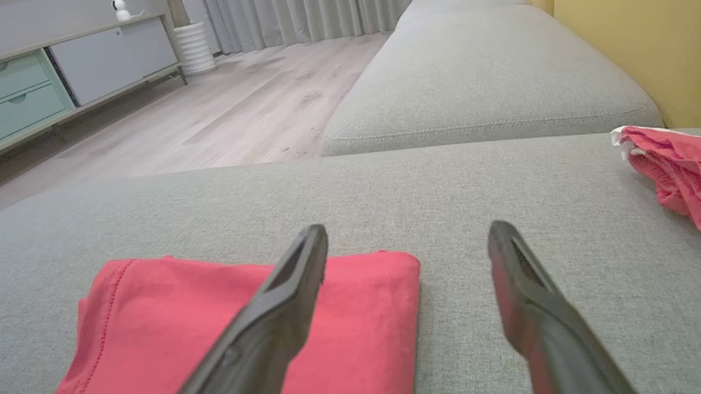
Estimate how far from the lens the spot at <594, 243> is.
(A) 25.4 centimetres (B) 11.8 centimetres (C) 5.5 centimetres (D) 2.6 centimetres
A
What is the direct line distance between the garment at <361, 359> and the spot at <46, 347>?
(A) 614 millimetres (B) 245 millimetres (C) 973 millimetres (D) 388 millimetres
B
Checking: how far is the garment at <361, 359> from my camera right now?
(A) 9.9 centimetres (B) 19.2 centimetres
B
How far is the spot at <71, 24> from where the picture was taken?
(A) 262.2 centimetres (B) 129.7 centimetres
A
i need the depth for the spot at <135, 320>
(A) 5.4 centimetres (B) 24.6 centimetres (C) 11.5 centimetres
B
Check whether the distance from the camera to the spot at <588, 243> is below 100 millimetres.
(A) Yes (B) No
B
